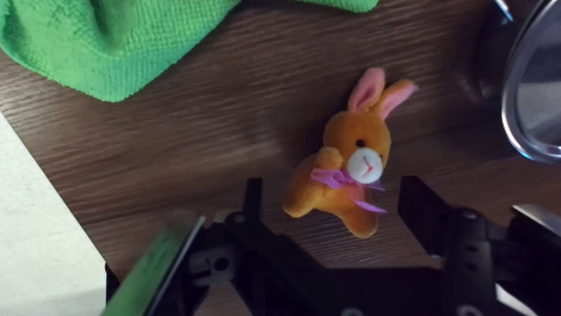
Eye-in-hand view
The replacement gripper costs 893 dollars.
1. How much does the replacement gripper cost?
893 dollars
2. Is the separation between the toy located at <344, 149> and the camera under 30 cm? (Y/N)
Y
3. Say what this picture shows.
A gripper's black jaws are positioned around a small stuffed rabbit on a dark wooden surface, with a cloth and a metal object nearby.
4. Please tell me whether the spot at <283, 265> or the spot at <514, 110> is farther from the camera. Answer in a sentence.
The spot at <514, 110> is farther.
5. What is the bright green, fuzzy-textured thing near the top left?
It looks like a cloth or towel.
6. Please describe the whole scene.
A small orange plush bunny with pink inner ears and a purple ribbon lies on a dark wood-grain surface, between the black jaws of a gripper. A bright green cloth is at the upper left, and part of a shiny round metal object shows at the right edge. A pale surface is visible at the lower left.
